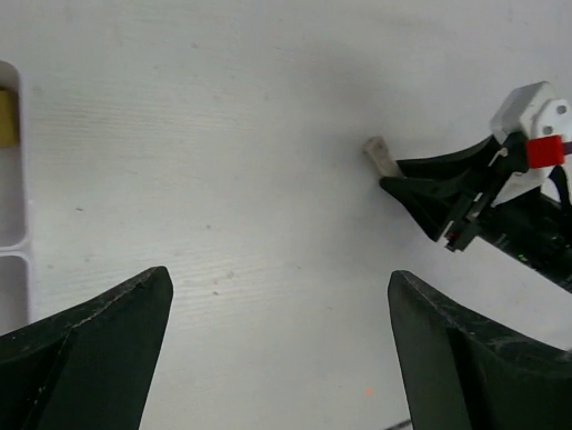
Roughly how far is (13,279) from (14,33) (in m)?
0.155

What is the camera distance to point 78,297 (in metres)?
0.307

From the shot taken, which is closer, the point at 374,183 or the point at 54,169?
the point at 54,169

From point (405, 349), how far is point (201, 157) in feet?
0.835

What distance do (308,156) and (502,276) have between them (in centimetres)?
34.0

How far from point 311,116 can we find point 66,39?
197 millimetres

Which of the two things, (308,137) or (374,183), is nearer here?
(308,137)

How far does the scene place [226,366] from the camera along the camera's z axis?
371 millimetres

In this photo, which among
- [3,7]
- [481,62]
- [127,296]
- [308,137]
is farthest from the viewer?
[481,62]

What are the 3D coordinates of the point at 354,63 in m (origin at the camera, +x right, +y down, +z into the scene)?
(0.065, -0.141, 0.410)

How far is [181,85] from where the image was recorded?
33.1 centimetres

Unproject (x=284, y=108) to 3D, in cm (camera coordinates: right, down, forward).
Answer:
(-0.1, -9.1, 37.7)

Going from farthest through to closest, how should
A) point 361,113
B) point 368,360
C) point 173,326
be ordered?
point 368,360 > point 361,113 > point 173,326

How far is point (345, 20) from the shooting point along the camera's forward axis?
40.0 cm

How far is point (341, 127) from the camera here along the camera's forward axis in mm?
409

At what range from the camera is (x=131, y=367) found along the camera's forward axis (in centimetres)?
11.5

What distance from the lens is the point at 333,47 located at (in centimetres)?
39.6

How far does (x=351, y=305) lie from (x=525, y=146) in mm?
227

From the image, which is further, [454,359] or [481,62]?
[481,62]

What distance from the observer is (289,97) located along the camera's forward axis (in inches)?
14.89

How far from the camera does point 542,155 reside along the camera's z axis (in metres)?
0.268

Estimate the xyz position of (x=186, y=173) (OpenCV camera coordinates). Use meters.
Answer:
(-0.077, -0.032, 0.339)

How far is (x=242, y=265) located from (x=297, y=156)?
10.7 centimetres
